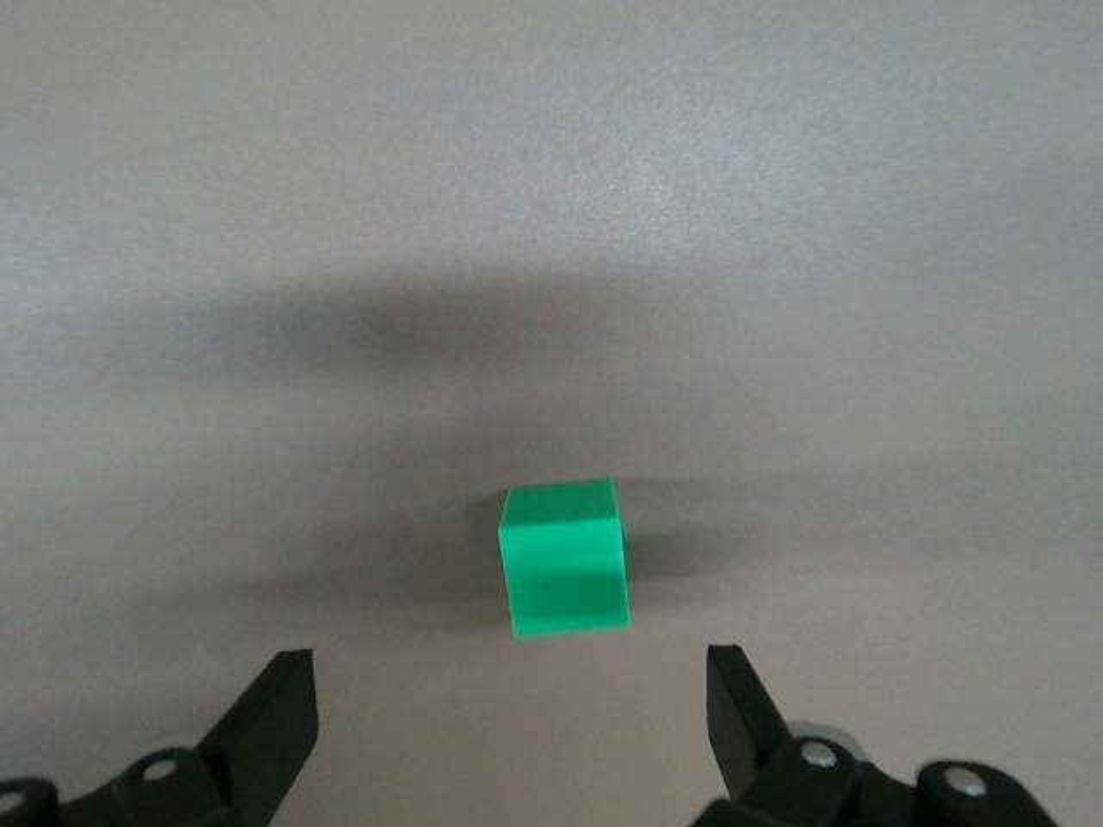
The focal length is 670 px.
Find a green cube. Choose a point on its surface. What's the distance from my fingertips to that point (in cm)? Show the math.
Where the fingertips would meet: at (511, 658), depth ≈ 16.4 cm
Green cube: at (564, 555), depth ≈ 19.8 cm
Ahead = object depth − fingertip depth = 19.8 − 16.4 = 3.4 cm
Right of the fingertips ≈ 1.3 cm
Down from the fingertips ≈ -1.8 cm
Distance = √(ahead² + right² + down²) = √(3.4² + 1.3² + (-1.8)²) = 4.1 cm
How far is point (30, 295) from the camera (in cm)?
21.2
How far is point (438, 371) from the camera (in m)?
0.21
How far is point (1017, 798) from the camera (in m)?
0.09
